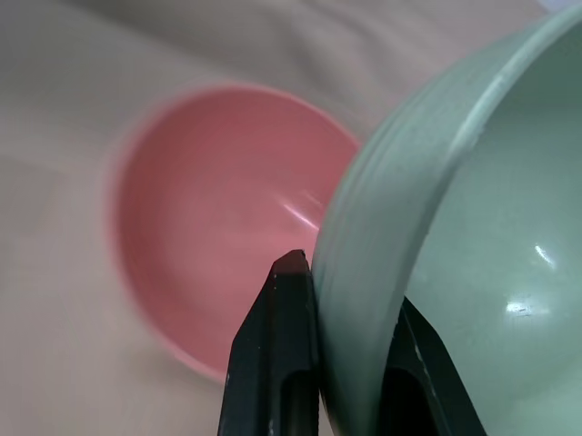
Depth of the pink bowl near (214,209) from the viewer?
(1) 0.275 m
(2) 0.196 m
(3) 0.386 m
(2)

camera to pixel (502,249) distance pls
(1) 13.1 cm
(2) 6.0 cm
(1)

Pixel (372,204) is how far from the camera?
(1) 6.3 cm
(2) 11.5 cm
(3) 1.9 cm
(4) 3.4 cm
(1)

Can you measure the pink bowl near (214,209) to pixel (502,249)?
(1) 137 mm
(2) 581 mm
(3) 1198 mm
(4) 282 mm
(1)

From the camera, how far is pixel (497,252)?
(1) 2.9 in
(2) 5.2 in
(2)

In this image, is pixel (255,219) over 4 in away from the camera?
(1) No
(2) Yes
(2)

